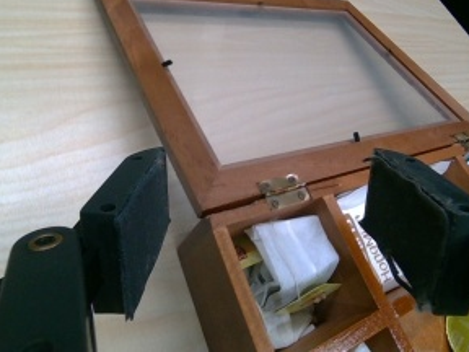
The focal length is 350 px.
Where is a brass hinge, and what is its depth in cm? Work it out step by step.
Position in the image: (284, 189)
Edges: (280, 177), (288, 204)
Size in the image = √((288 - 280)² + (204 - 177)²) = 28 px
True size ≈ 1.4 cm
Distance from the camera = focal length × true size / size in the image = 350 × 1.4 / 28 = 17.5 cm
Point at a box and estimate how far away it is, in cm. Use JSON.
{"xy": [228, 49], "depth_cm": 28.1}
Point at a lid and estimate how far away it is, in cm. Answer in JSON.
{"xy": [284, 88], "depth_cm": 28.4}
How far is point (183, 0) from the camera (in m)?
0.27
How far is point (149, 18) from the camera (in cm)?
25.1
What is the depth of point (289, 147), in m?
0.25
